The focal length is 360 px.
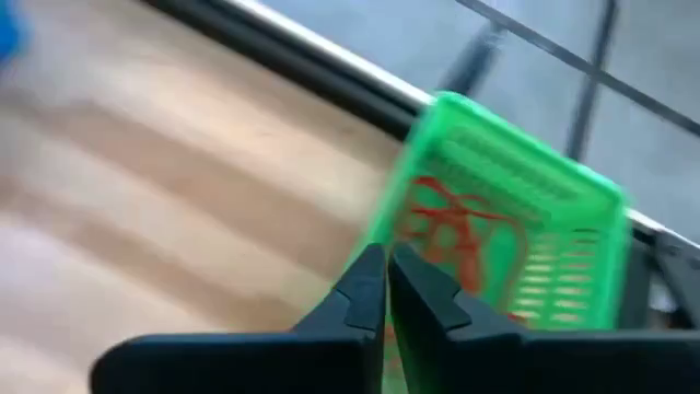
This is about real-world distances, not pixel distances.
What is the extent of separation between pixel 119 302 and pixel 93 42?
0.498ft

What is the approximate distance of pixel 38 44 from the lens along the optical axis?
198 millimetres

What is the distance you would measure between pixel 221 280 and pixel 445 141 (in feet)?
0.46

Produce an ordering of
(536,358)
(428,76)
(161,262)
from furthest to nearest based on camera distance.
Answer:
(428,76), (161,262), (536,358)

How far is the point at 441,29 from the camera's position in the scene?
4.601 ft

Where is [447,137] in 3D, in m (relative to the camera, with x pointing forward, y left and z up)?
(0.193, -0.050, 0.033)

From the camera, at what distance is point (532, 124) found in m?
1.38

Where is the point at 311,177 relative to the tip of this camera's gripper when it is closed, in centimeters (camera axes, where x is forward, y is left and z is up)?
(9.9, 3.7, 3.0)

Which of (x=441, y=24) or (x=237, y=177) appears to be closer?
(x=237, y=177)

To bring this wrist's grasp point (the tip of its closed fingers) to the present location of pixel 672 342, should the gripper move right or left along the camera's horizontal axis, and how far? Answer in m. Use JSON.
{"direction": "right", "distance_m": 0.020}

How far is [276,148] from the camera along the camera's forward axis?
209 millimetres

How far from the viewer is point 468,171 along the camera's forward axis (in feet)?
0.69

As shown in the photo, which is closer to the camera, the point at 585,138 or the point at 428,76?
the point at 428,76

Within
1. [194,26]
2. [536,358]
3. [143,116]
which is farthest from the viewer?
[194,26]

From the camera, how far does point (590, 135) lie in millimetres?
1437

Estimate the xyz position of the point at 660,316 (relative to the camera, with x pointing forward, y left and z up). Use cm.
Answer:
(21.1, -18.2, -7.2)

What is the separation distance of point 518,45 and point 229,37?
161.4 centimetres

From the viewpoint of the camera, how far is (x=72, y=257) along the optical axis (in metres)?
0.17

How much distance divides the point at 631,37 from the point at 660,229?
6.675 feet

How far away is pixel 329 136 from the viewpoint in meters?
0.22

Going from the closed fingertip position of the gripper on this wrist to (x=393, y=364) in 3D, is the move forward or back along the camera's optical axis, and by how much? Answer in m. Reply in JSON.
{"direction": "forward", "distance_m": 0.066}

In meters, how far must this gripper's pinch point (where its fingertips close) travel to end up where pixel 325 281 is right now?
0.09

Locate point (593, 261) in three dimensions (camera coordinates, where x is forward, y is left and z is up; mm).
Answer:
(175, -118, -32)

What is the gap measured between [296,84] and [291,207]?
0.264 feet

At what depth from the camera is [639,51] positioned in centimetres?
169.0

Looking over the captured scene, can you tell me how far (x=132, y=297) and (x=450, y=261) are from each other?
0.549ft

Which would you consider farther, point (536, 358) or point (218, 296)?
point (218, 296)
